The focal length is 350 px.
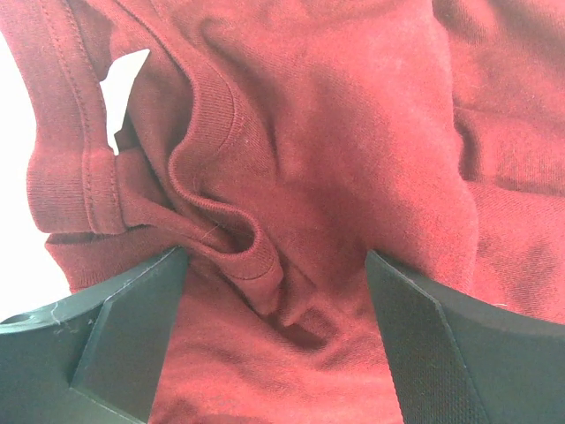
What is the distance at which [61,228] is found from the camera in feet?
0.366

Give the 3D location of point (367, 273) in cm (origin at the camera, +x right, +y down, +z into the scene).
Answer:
(3.8, 2.4, 14.1)

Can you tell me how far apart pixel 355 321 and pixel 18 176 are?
0.481 ft

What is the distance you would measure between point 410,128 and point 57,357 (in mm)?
111

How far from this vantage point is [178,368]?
0.146 m

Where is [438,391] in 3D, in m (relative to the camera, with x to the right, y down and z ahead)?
(0.040, 0.043, 0.084)

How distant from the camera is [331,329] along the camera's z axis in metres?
0.149

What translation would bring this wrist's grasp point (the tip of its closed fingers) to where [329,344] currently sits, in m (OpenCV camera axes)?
(0.025, 0.038, 0.001)

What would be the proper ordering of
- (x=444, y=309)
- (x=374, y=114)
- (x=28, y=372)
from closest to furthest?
(x=28, y=372) < (x=444, y=309) < (x=374, y=114)

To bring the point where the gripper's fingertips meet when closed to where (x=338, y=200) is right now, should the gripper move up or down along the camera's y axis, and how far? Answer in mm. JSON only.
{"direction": "up", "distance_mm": 24}

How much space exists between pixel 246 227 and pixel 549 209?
138 mm

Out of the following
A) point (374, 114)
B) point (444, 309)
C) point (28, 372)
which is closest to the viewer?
point (28, 372)

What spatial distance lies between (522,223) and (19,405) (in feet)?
0.602

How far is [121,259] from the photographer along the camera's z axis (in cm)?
12.6

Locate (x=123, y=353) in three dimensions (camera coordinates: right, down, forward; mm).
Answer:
(-41, 37, 93)

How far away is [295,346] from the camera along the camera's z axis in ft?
0.490

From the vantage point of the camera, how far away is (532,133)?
150 mm

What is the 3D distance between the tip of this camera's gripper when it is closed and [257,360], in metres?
0.047

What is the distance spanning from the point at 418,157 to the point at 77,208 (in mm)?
111

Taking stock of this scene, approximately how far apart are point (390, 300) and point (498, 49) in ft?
0.383

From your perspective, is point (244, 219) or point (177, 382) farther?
point (177, 382)

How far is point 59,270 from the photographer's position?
0.142m

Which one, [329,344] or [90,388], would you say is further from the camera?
[329,344]

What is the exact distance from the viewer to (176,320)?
5.57 inches

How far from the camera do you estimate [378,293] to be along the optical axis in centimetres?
13.1

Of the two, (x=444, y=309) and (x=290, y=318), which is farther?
(x=290, y=318)

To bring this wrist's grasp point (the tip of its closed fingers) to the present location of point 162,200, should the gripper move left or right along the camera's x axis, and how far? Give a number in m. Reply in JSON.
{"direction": "left", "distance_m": 0.039}
